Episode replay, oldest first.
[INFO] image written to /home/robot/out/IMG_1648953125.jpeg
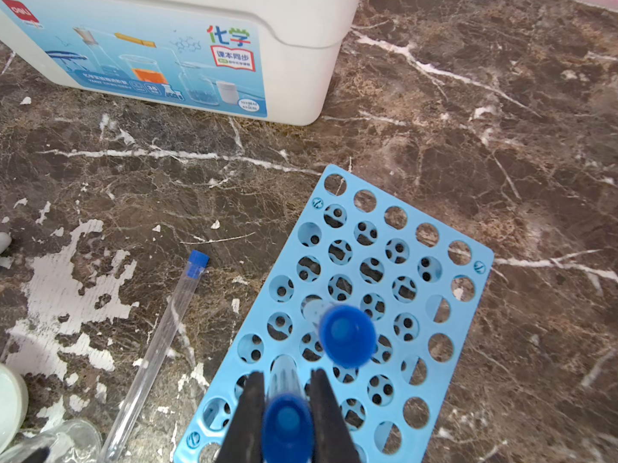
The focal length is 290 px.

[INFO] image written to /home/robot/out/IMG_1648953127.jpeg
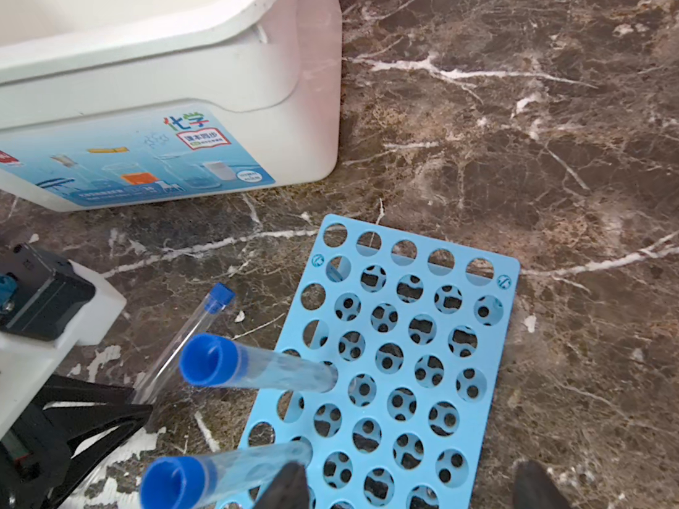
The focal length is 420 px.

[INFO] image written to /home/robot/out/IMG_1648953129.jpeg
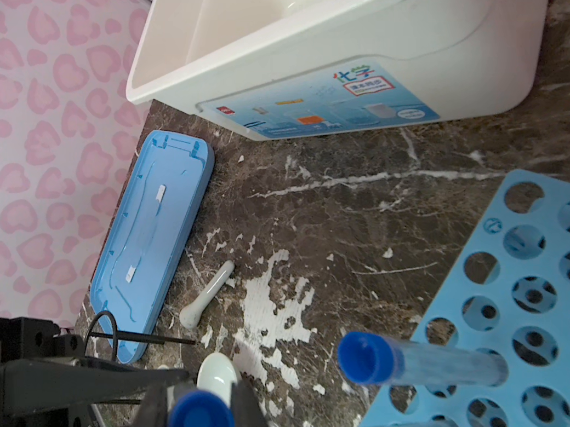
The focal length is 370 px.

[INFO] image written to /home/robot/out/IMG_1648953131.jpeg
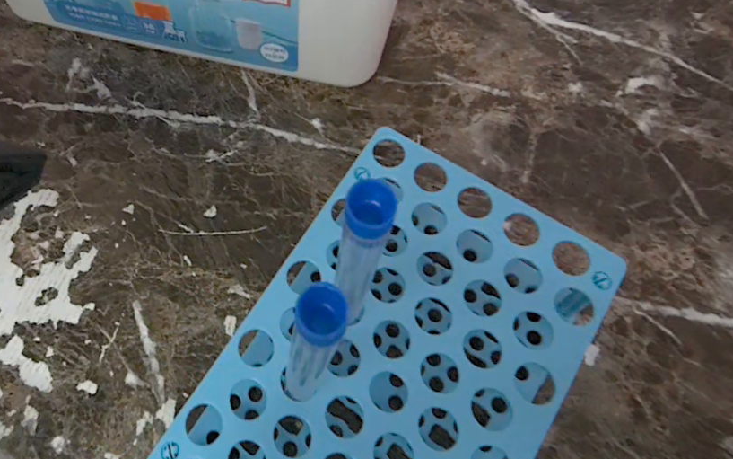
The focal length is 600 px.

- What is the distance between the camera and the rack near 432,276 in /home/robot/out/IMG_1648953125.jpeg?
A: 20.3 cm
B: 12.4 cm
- A
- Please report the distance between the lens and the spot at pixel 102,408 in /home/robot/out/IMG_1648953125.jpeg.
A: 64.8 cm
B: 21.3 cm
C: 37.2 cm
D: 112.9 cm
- B
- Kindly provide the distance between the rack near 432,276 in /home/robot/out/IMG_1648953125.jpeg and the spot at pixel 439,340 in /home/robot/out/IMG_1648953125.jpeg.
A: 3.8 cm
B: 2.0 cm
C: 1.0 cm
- A
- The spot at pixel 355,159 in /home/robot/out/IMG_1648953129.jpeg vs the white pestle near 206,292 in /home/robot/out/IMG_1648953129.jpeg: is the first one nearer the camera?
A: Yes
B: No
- A
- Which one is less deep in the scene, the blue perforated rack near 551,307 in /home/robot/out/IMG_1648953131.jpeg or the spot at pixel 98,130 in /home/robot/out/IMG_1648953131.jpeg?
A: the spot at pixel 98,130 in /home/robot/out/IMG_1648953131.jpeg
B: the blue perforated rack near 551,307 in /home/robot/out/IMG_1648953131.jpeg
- B
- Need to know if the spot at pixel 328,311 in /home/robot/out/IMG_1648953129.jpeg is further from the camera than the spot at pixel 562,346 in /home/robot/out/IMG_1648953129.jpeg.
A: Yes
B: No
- A
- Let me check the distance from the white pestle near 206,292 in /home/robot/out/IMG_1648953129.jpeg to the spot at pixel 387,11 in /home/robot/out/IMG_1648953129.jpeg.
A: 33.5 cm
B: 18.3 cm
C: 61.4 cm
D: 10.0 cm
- A
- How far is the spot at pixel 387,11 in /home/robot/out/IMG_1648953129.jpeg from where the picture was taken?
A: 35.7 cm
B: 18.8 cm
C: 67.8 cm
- B
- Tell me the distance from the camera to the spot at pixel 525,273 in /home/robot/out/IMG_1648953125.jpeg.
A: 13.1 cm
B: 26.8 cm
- B
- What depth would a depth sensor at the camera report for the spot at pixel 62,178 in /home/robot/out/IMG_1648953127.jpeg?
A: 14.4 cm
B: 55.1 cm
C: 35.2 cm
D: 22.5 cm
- C
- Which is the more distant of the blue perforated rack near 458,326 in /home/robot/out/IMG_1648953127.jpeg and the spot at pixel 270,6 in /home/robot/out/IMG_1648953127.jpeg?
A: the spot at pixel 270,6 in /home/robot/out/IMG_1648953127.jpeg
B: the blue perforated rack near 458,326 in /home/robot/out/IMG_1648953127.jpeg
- B
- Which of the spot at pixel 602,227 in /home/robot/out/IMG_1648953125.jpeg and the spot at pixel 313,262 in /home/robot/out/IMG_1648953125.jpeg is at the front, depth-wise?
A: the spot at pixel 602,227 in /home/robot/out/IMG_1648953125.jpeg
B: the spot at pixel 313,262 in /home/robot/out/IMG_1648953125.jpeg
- B
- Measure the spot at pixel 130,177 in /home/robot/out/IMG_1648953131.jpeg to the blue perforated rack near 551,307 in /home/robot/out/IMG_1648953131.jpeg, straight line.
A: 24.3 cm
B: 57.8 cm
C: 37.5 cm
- A
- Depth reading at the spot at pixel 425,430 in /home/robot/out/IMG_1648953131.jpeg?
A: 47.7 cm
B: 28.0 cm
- B
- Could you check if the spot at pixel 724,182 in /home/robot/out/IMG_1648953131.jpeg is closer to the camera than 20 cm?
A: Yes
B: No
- B
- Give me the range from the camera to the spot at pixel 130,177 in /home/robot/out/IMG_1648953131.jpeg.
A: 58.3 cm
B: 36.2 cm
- B
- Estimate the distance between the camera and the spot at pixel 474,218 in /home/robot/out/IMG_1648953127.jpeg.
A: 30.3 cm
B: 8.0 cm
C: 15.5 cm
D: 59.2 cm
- A
